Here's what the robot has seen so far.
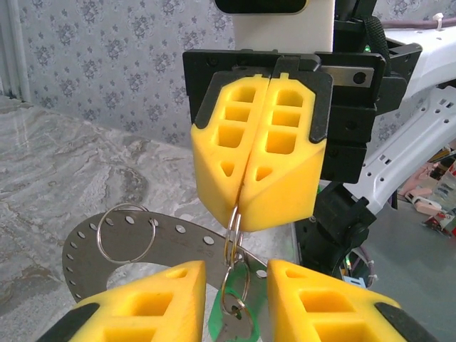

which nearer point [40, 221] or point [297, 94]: point [297, 94]
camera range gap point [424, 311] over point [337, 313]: 15.9 in
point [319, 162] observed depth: 3.9 in
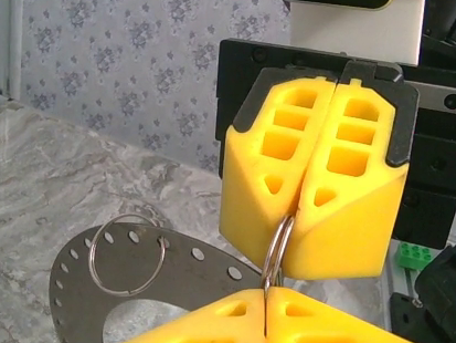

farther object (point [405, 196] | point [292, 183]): point [405, 196]
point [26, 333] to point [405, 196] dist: 15.1 in
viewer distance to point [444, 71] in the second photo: 6.1 in
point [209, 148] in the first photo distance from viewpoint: 4.0 in
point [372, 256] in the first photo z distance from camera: 21.2 in
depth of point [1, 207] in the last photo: 21.5 in
